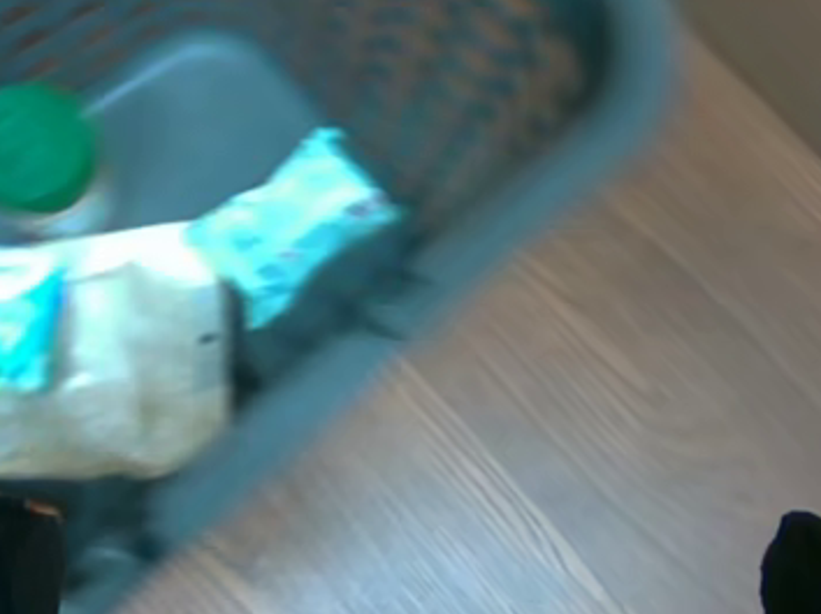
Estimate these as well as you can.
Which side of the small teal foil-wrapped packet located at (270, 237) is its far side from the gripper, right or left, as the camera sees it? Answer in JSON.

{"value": "left"}

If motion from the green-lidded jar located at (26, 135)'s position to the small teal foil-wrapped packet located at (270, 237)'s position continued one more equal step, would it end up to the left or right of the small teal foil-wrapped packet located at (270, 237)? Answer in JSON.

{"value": "right"}

